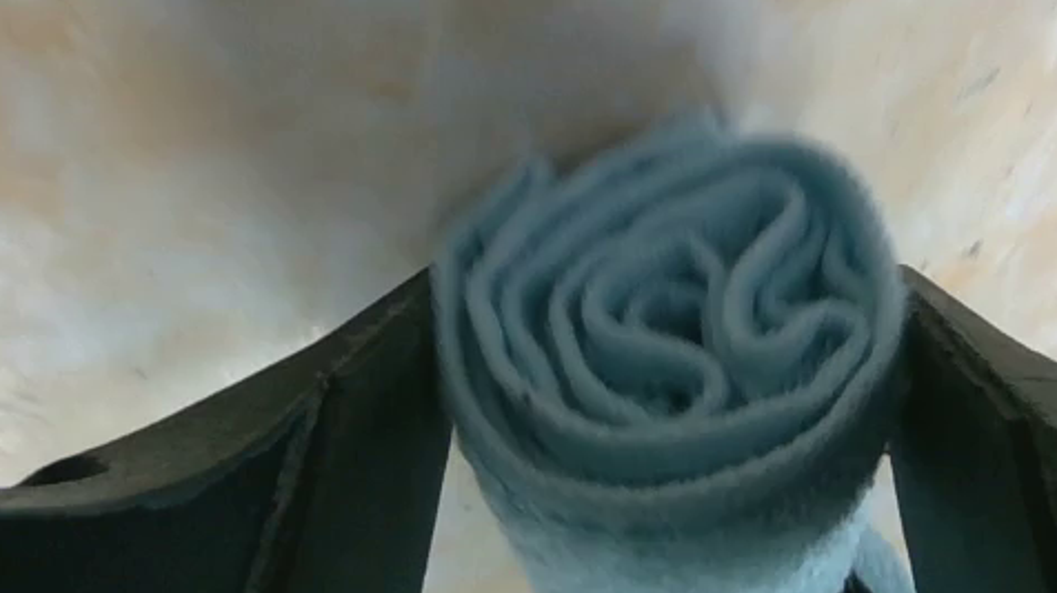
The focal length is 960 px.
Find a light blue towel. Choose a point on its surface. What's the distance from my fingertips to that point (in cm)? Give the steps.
Where the fingertips would meet: pixel (666, 291), depth ≈ 14.9 cm
Light blue towel: pixel (673, 298), depth ≈ 13.3 cm
Forward = object depth - fingertip depth = 13.3 - 14.9 = -1.6 cm
Right of the fingertips ≈ 0.1 cm
Down from the fingertips ≈ -0.1 cm
Straight-line distance = √(forward² + right² + down²) = √((-1.6)² + 0.1² + (-0.1)²) = 1.6 cm
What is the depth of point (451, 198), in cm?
14.4
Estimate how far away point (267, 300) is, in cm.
14.0
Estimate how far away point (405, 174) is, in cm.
13.8
